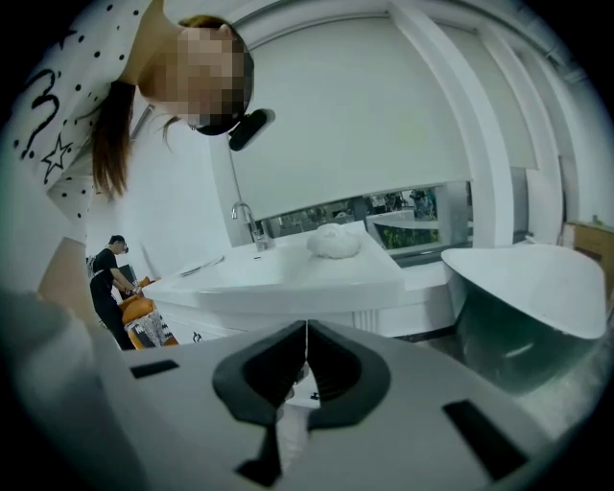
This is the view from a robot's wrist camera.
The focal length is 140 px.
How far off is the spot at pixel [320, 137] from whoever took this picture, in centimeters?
From the viewpoint of this photo, the spot at pixel [320, 137] is 71.5 cm away.
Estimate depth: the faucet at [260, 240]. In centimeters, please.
Measured from the camera, the faucet at [260, 240] is 70.0 cm away.
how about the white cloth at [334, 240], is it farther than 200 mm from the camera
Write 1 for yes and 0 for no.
1
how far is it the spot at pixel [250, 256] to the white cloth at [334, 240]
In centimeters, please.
The Euclidean distance from the spot at pixel [250, 256] to the white cloth at [334, 240] measures 49.0 cm.
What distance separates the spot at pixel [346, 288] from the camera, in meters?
The range from the camera to the spot at pixel [346, 288] is 0.196 m.
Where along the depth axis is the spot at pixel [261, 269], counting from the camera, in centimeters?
From where the picture was taken, the spot at pixel [261, 269] is about 59.0 cm away.
